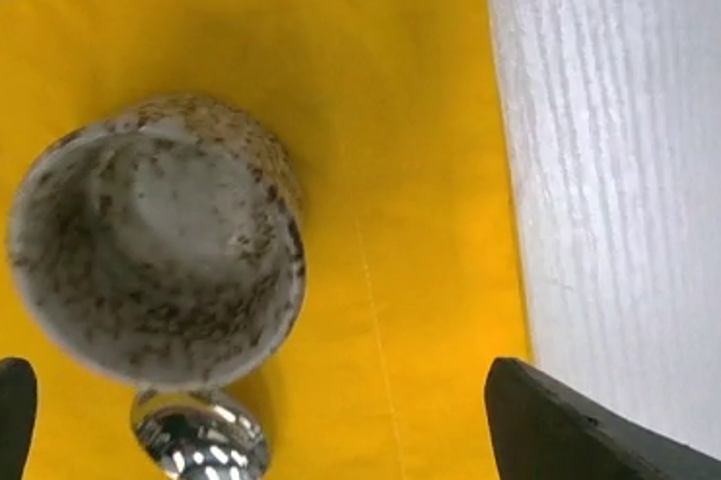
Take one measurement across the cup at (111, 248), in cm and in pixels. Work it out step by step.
Real span ≈ 7.0 cm
Edges: (8, 257), (299, 232)
Span in pixels = √((299 − 8)² + (257 − 232)²) = 292 px
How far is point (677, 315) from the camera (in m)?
0.21
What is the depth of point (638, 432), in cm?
10.6
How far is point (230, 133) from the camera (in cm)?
17.6
